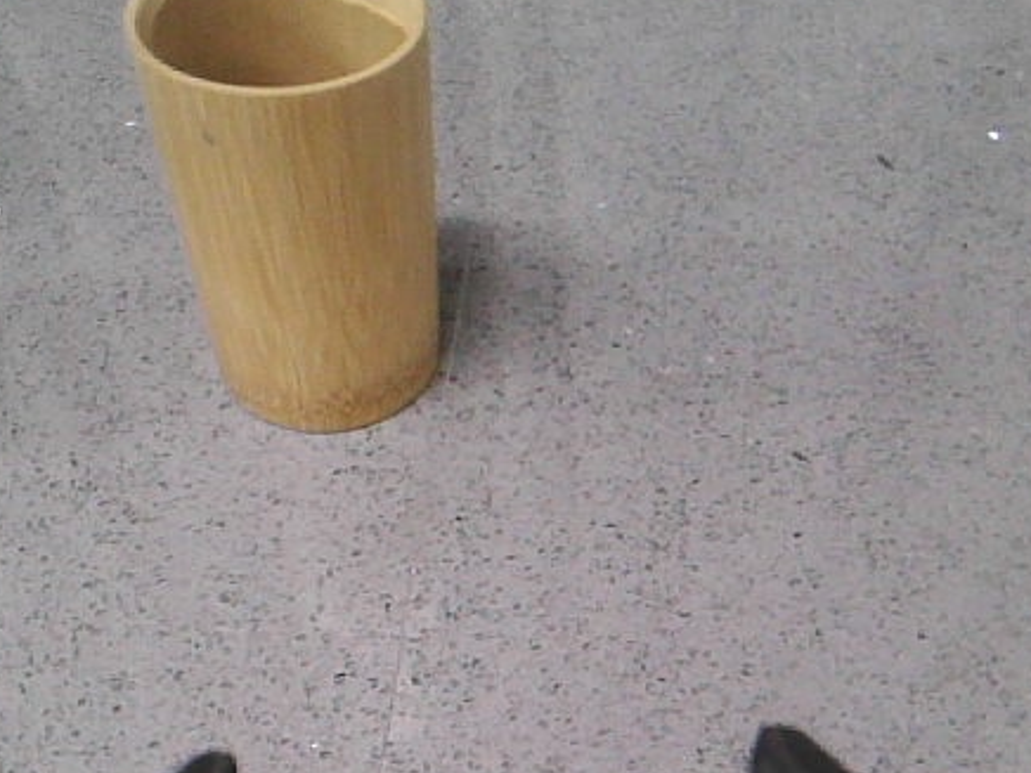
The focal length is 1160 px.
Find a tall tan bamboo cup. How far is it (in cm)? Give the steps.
Pixel: (318, 299)
Opposite edges: (177, 203), (434, 191)
Span in pixels = √((434 − 177)² + (203 − 191)²) = 257 px
Actual span ≈ 7.7 cm
Depth = focal length × actual span ÷ span in pixels = 1160 × 7.7 ÷ 257 = 34.8 cm
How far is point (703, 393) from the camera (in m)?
0.409
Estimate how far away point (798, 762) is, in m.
0.105
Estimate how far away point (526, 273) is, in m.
0.448
